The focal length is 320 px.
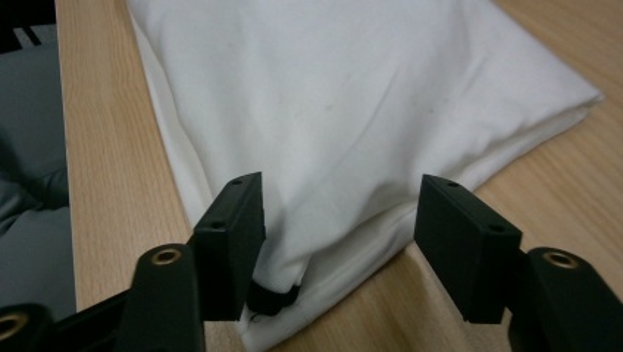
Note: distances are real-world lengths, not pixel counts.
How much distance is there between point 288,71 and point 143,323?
10.7 centimetres

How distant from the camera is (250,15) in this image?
15.8 cm

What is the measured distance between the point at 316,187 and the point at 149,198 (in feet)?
0.23

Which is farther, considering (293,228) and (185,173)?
(185,173)

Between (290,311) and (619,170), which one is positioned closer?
(290,311)

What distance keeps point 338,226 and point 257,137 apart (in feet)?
0.14

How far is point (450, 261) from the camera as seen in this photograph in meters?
0.08

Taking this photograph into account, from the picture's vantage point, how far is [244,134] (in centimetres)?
11.2

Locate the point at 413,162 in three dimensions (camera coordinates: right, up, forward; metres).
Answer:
(0.036, 0.005, 0.111)

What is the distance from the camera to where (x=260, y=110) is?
11.9cm

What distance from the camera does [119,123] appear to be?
0.14 m

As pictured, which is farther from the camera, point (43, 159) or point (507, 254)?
point (43, 159)

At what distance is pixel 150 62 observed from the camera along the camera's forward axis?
0.17m

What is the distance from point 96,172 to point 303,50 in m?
0.10

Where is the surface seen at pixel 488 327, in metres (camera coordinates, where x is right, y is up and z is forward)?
(0.054, -0.046, 0.096)

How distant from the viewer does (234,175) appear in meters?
0.10

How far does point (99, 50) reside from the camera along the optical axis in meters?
0.17

